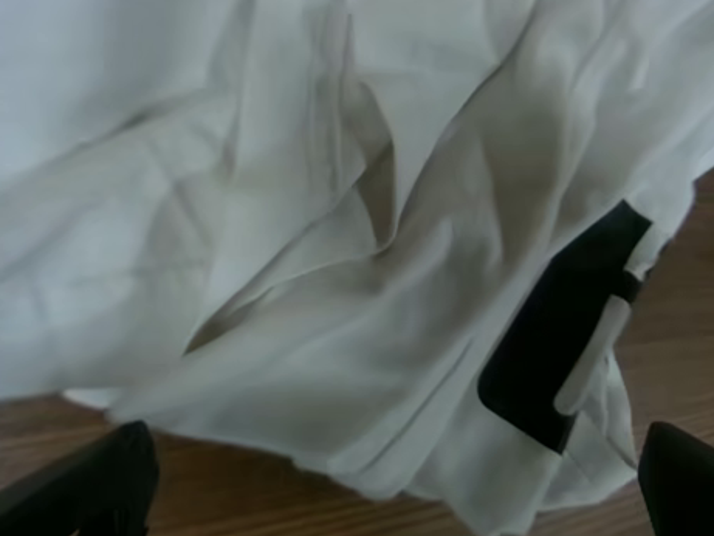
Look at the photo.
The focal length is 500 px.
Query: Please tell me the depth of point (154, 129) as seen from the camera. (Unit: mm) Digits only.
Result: 117
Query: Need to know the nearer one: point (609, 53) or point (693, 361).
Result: point (609, 53)
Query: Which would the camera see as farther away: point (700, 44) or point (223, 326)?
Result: point (700, 44)
